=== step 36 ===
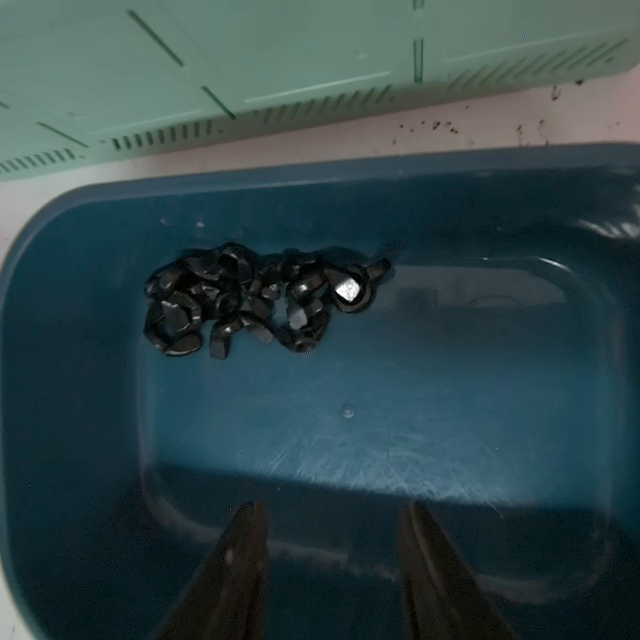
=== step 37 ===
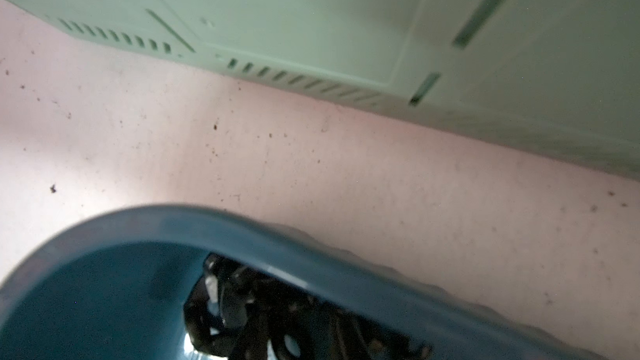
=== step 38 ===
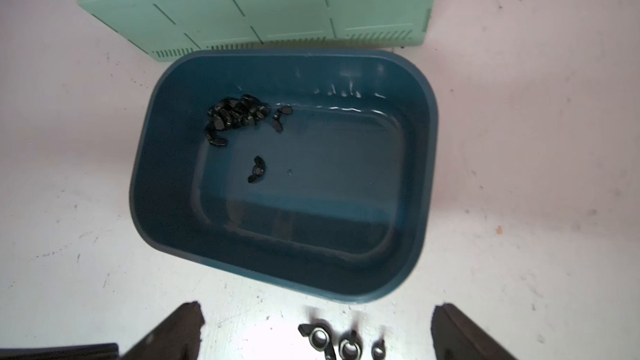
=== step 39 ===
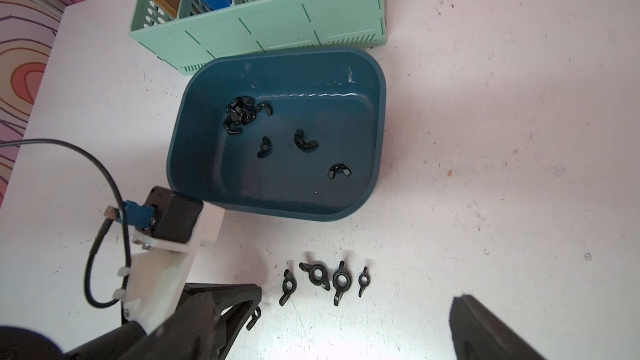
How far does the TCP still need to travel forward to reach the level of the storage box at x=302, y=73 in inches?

Around 9.9 inches to go.

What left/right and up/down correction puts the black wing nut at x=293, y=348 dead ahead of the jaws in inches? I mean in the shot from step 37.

0.2 inches left and 0.5 inches down, roughly.

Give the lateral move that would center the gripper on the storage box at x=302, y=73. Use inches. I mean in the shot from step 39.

Roughly 1.8 inches left.

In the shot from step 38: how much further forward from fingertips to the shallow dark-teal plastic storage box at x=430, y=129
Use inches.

3.7 inches.

